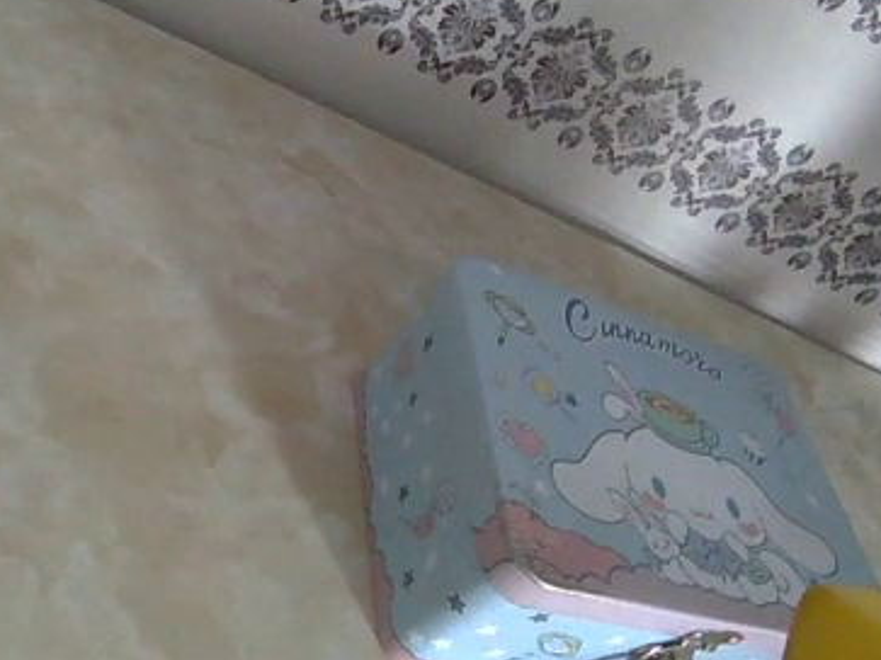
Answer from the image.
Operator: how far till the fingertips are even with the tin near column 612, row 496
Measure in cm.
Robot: 17.5 cm
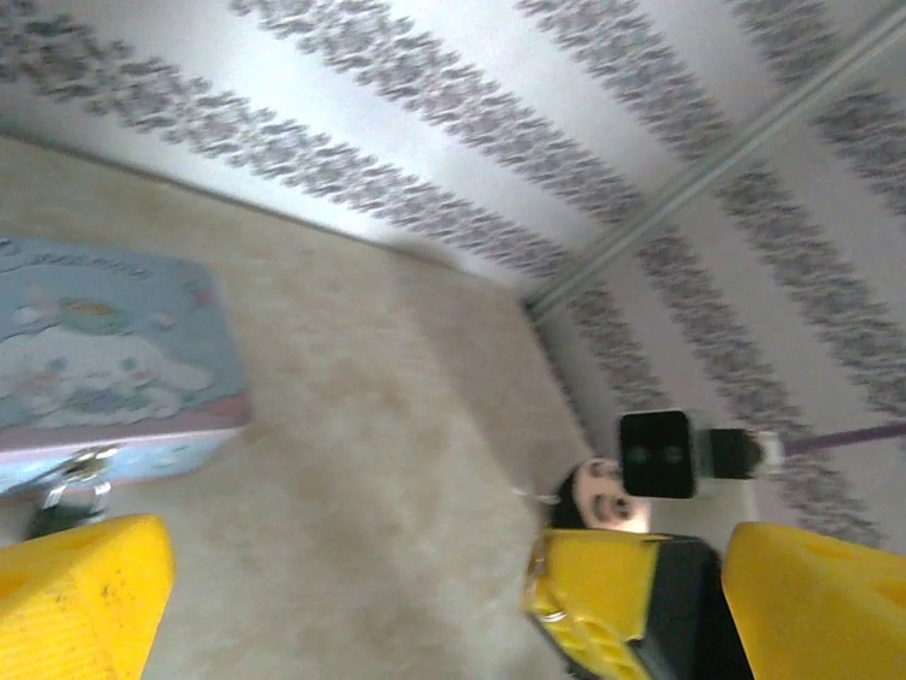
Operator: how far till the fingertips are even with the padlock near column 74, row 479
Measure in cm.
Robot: 15.9 cm
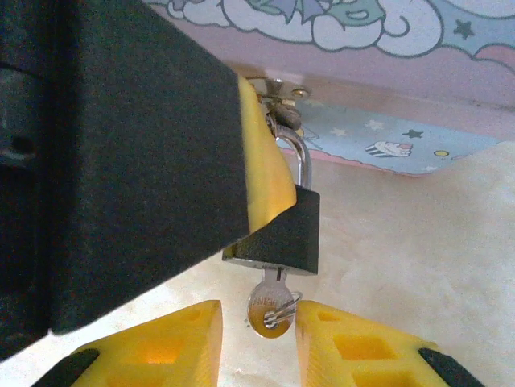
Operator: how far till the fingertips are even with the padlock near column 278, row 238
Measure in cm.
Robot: 0.7 cm
